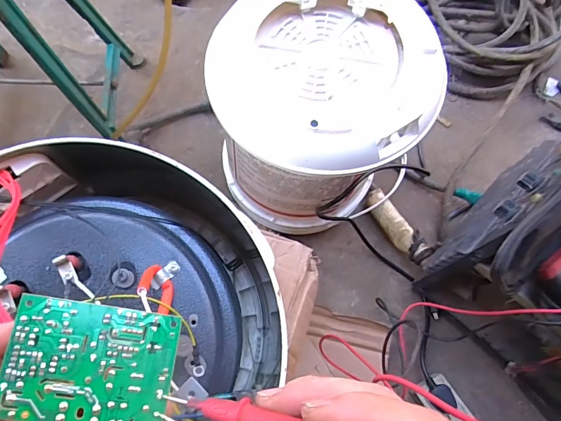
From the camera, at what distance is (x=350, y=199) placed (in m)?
0.654

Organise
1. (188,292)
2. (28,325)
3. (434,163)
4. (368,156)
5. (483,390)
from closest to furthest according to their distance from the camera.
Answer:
(28,325) → (188,292) → (368,156) → (483,390) → (434,163)

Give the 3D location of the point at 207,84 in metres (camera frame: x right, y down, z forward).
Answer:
(-0.084, -0.144, 0.453)

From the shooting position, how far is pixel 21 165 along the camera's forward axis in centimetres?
26.8

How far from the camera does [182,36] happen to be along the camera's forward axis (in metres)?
0.801

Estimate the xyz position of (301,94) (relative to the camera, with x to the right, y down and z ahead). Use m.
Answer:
(0.022, -0.129, 0.454)

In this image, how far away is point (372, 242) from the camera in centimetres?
70.2

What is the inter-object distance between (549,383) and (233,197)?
56.0 centimetres

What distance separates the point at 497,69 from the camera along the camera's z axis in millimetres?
806

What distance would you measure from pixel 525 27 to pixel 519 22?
0.040 m

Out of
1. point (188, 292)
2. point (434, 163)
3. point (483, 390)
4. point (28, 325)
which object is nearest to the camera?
point (28, 325)

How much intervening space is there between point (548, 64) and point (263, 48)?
2.328 feet

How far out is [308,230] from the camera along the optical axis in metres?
0.654

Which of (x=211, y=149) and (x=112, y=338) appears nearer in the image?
(x=112, y=338)

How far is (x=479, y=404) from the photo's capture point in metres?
0.619

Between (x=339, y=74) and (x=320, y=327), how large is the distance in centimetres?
36.8

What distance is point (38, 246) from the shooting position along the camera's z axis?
0.264 m

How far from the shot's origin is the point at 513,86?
81.6 cm

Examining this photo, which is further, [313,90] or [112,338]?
[313,90]

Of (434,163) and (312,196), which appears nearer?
(312,196)

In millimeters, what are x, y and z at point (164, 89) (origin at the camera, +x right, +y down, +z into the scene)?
(-223, -231, 751)

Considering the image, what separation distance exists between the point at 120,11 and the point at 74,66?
161 mm

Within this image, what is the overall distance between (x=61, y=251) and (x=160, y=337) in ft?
0.421
